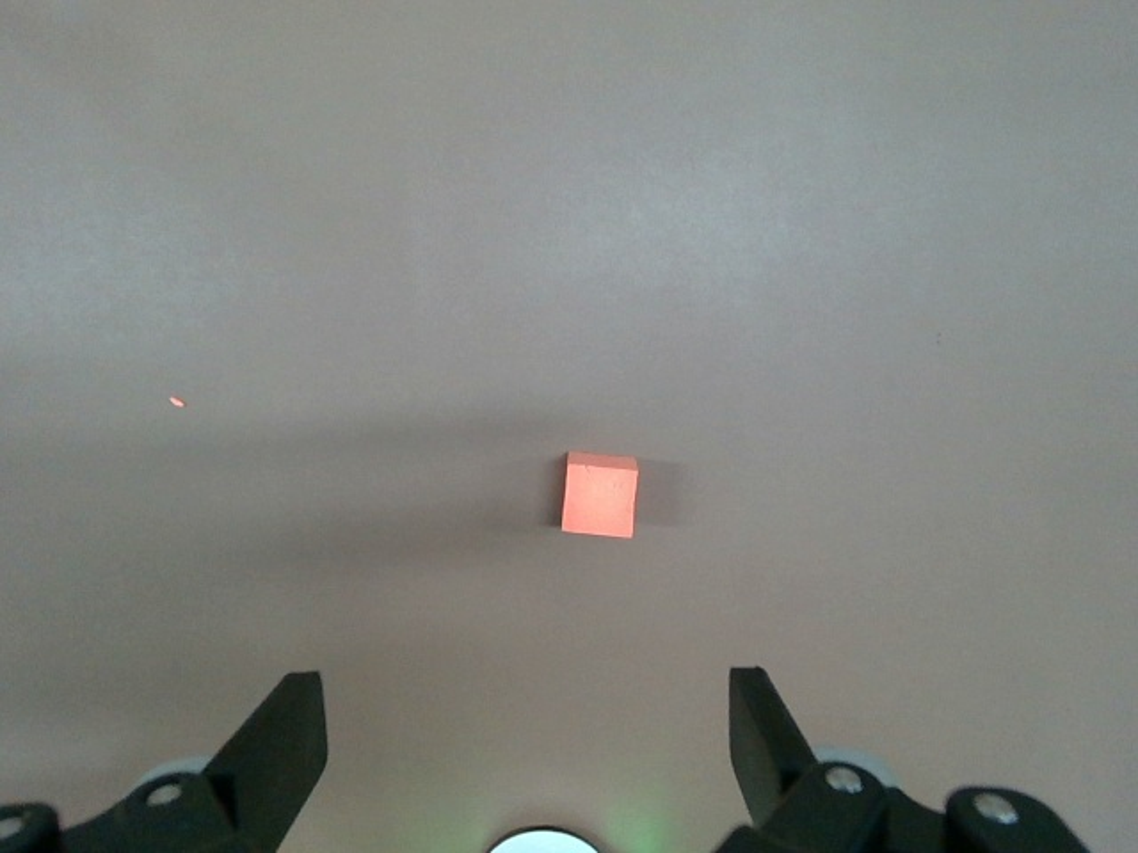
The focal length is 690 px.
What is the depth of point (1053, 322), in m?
0.613
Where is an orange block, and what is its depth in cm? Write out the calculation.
Pixel: (598, 507)
Opposite edges: (566, 491), (633, 498)
Apparent span = sqrt((633 - 566)^2 + (498 - 491)^2) = 67 px
Real span: about 5.8 cm
Distance from the camera = focal length * real span / apparent span = 690 * 5.8 / 67 = 59.7 cm
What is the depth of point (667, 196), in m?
0.599
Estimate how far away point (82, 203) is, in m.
0.611
